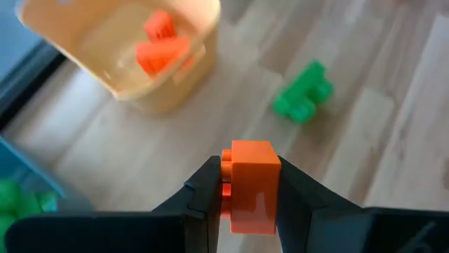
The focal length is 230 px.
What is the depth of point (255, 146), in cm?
10.7
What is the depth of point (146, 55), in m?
0.269
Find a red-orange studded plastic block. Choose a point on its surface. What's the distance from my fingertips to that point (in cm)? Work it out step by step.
Where the fingertips would meet: at (247, 168), depth ≈ 11.0 cm
Red-orange studded plastic block: at (250, 184), depth ≈ 8.7 cm
Forward = object depth − fingertip depth = 8.7 − 11.0 = -2.3 cm
Right of the fingertips ≈ -0.1 cm
Down from the fingertips ≈ 0.2 cm
Straight-line distance = √(forward² + right² + down²) = √((-2.3)² + (-0.1)² + 0.2²) = 2.3 cm
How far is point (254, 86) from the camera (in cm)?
27.7
